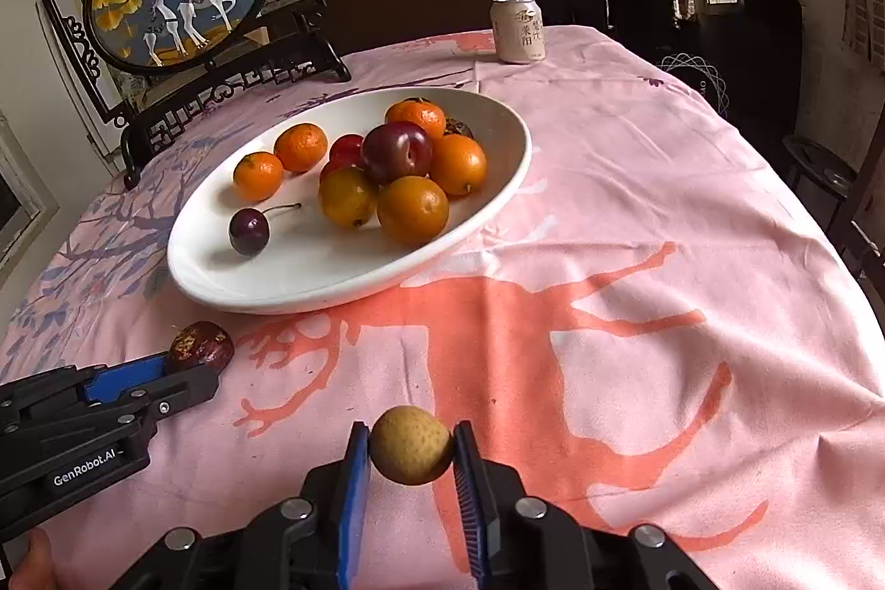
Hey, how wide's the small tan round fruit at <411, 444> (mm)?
25 millimeters.
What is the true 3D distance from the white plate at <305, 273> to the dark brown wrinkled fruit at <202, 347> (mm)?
71 millimeters.
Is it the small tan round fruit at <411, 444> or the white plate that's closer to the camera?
The small tan round fruit.
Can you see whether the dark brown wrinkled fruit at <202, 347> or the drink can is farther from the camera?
The drink can.
